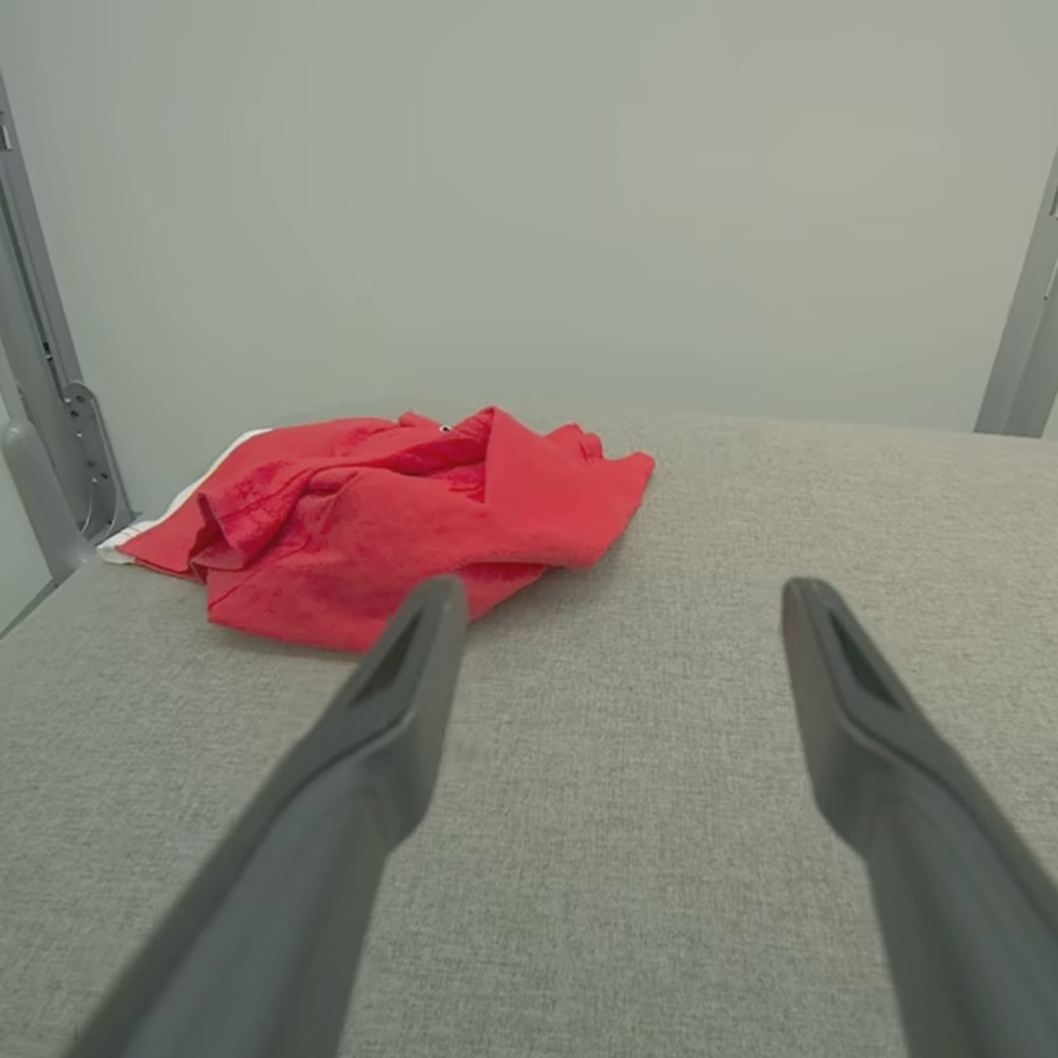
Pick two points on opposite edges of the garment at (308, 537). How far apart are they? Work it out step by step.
Physical size ≈ 24.0 cm
Edge pixels: (124, 552), (633, 513)
Size in pixels = √((633 - 124)² + (552 - 513)²) = 510 px
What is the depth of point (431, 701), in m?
0.087
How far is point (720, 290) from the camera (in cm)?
77.5
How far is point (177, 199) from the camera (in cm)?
76.4
